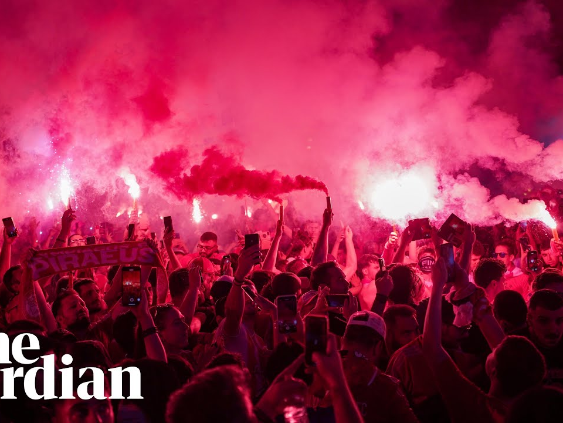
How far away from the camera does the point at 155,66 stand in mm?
14147

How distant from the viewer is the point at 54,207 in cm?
1932

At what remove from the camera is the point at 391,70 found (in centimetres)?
1338

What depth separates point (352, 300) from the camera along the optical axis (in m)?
5.34

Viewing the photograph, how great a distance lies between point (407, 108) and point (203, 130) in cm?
510

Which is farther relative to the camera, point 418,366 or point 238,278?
point 238,278

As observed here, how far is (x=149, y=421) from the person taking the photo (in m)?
3.20

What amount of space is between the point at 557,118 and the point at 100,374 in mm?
20212

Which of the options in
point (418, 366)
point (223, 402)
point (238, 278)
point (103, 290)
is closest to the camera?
point (223, 402)

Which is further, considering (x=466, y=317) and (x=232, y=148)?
(x=232, y=148)

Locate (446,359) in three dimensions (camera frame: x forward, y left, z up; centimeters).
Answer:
(330, -93, -84)

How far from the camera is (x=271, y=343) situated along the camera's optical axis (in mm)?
5122

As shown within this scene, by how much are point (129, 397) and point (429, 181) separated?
406 inches

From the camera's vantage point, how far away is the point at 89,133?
1553cm

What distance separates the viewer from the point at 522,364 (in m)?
2.93

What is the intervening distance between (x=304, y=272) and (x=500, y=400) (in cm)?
398

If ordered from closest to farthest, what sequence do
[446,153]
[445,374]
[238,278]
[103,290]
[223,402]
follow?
1. [223,402]
2. [445,374]
3. [238,278]
4. [103,290]
5. [446,153]

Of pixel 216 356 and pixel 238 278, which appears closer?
pixel 216 356

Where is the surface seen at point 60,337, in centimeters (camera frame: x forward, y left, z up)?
(403, 160, -91)

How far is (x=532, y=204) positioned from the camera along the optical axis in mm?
11541

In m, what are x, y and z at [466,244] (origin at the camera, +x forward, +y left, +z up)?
(5.33, -1.69, -0.30)

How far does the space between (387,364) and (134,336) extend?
2.01 meters

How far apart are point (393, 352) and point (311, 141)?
427 inches
